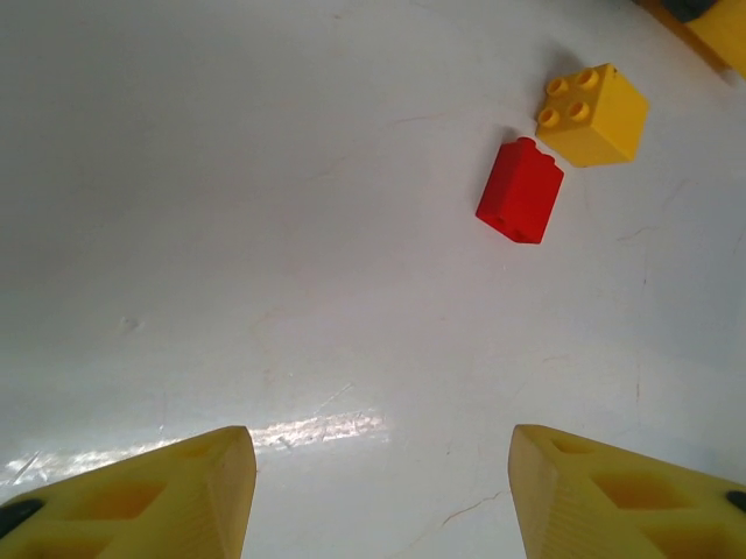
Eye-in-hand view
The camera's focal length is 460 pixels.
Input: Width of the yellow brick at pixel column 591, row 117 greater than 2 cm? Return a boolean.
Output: True
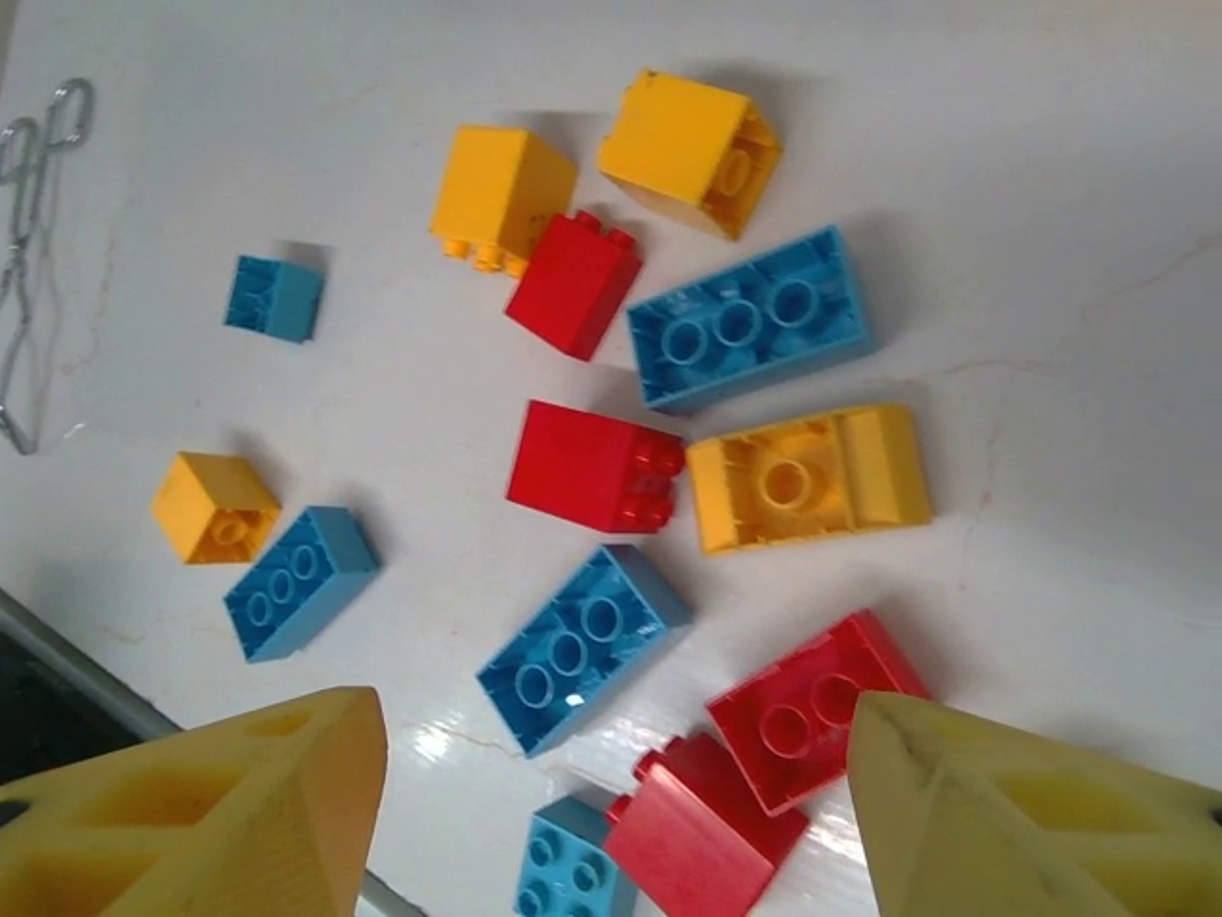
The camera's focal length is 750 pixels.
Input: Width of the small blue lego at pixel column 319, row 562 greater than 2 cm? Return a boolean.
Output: True
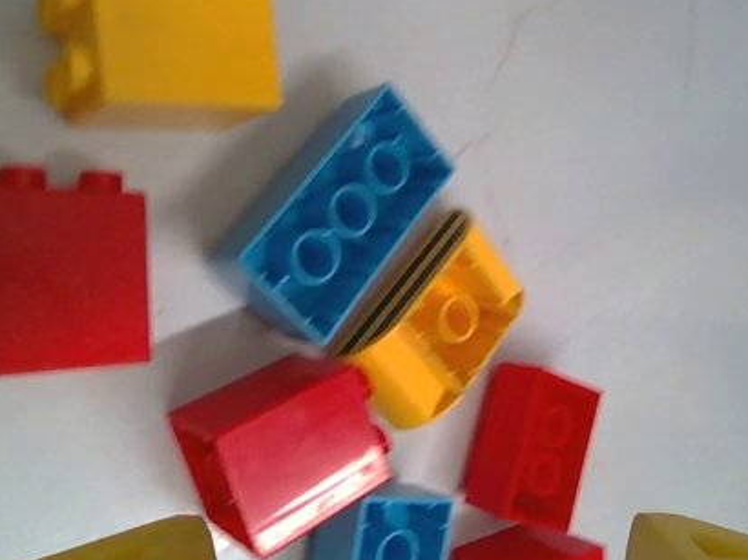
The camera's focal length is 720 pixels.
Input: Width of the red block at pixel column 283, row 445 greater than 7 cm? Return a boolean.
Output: False
